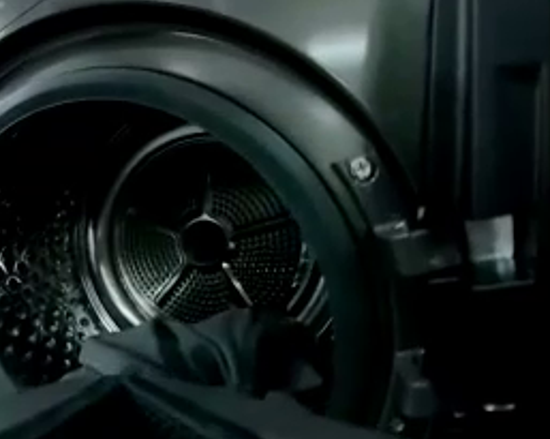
The spot at pixel (281, 110) sits 0.174m from the camera.
From the viewpoint of this photo, the spot at pixel (11, 108) is 0.178m away.
Comparing the spot at pixel (144, 165) with the spot at pixel (195, 28), the nearer to the camera is the spot at pixel (195, 28).
